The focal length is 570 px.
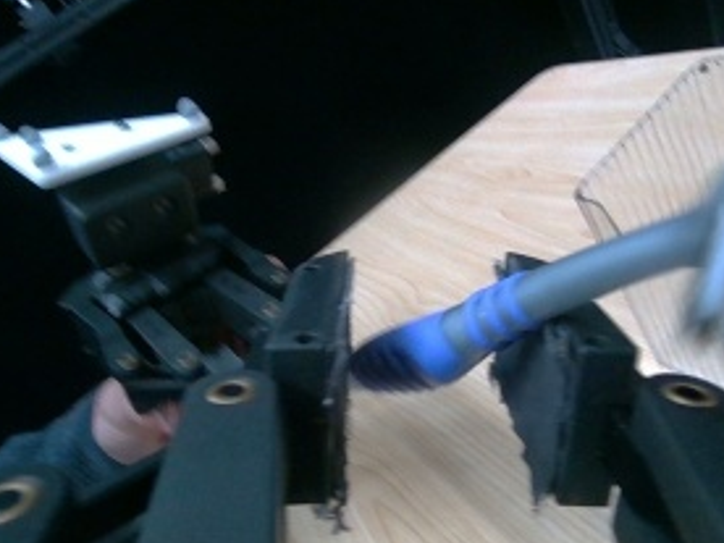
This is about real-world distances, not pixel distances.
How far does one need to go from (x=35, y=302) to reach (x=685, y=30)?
177.8 cm

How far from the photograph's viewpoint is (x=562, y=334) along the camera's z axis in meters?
0.08

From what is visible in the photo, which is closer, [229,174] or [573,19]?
[229,174]

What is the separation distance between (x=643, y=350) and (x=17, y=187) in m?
1.01

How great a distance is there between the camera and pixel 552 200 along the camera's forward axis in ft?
1.48

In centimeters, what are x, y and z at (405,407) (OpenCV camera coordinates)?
(2.7, 8.4, 35.1)

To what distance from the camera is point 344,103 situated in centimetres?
121.1

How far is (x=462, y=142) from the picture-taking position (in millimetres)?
640

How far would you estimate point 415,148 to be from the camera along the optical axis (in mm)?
1321

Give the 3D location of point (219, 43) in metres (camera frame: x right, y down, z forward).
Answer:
(-0.267, -0.426, 1.070)

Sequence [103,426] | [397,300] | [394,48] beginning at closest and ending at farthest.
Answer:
1. [103,426]
2. [397,300]
3. [394,48]

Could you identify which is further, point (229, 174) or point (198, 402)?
point (229, 174)

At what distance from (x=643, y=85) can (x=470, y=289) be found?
278mm

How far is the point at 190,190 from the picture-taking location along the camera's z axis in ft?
0.71

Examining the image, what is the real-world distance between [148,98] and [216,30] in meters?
0.18

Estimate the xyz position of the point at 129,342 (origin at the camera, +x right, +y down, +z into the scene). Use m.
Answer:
(-0.080, 0.025, 0.198)

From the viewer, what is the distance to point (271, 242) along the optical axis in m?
1.20

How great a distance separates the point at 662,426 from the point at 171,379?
0.15m

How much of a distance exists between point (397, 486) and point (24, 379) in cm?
96.3

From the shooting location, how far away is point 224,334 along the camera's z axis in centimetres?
23.6

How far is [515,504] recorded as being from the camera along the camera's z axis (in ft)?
0.85

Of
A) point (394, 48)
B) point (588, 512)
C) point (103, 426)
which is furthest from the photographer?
point (394, 48)

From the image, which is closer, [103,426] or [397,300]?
[103,426]
